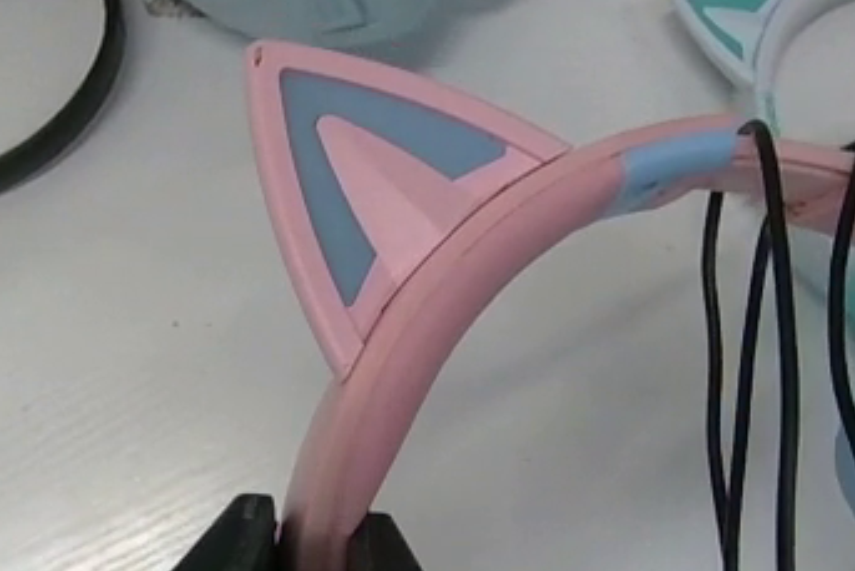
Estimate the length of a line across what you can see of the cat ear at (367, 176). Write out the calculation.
Physical size: about 3.9 cm
Opposite edges: (247, 58), (437, 245)
Size in the image = sqrt((437 - 247)^2 + (245 - 58)^2) = 267 px
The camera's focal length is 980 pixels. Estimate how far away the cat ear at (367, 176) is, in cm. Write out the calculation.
Distance = focal length * physical size / size in the image = 980 * 3.9 / 267 = 14.3 cm
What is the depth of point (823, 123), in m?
0.426
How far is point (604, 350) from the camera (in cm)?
40.5
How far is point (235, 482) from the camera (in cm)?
38.5
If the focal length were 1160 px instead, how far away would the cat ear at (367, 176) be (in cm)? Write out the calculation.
Distance = focal length * physical size / size in the image = 1160 * 3.9 / 267 = 16.9 cm
